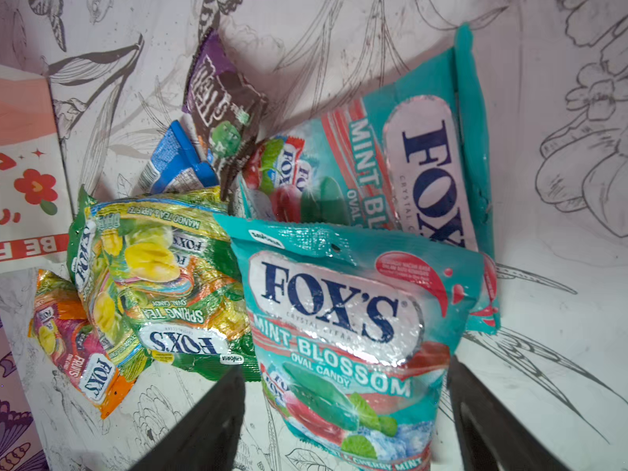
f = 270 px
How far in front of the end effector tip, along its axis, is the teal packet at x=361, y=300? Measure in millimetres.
22 millimetres
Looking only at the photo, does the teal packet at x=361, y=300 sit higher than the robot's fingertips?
yes
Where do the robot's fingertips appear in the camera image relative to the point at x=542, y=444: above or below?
above
